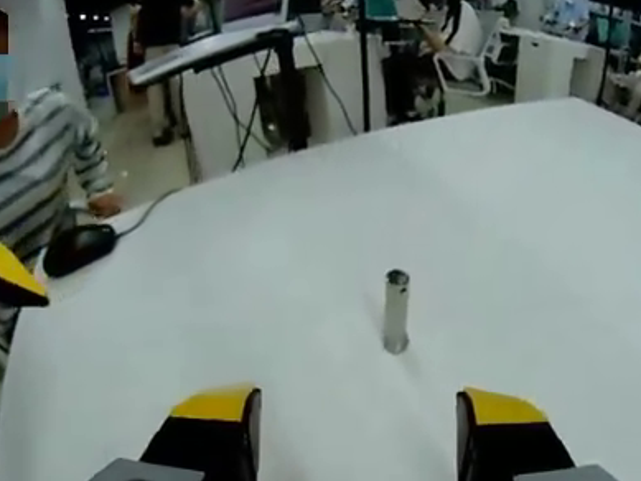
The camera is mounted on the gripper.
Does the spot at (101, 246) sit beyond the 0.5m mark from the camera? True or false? False
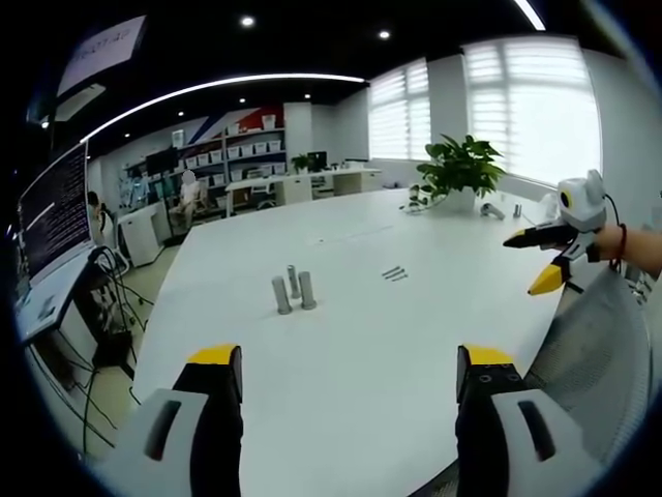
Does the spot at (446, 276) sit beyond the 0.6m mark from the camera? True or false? False
